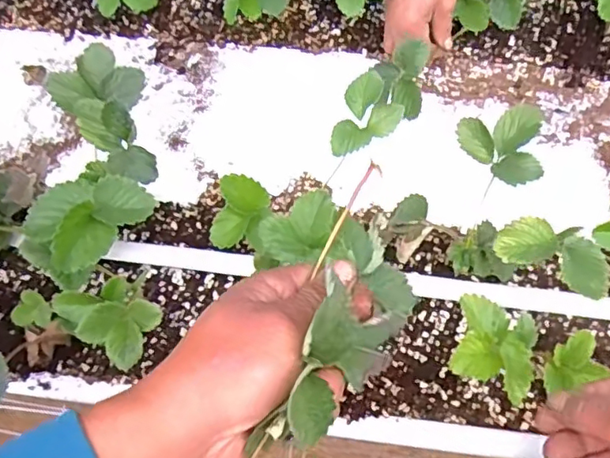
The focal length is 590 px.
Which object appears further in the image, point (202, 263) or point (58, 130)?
point (58, 130)

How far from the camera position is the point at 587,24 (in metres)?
0.70

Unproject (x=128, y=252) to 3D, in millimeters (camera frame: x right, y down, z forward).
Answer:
(-168, 22, 559)

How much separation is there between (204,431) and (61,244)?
0.24 metres

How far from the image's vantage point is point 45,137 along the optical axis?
678 millimetres

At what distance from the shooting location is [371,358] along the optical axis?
1.066 feet

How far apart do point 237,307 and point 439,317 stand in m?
0.28

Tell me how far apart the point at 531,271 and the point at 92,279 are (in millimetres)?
406

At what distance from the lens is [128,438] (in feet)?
0.84

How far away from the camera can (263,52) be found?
728 millimetres

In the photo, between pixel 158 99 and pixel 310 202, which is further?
pixel 158 99

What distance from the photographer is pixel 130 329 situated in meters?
0.45

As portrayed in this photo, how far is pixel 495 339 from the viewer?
1.345 ft

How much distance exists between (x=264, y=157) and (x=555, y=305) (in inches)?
13.07

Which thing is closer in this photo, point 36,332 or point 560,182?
point 36,332

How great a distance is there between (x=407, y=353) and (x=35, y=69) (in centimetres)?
55.4

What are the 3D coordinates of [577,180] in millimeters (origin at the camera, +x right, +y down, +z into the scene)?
(289, -52, 621)

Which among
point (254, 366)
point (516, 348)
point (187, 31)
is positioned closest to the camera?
point (254, 366)

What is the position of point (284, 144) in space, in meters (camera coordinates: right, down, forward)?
(-0.023, -0.094, 0.658)

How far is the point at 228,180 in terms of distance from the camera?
0.50 meters

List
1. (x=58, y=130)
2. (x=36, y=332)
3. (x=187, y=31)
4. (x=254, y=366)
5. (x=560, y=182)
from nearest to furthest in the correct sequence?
(x=254, y=366), (x=36, y=332), (x=560, y=182), (x=58, y=130), (x=187, y=31)

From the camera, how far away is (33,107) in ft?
2.31

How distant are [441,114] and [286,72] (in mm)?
191
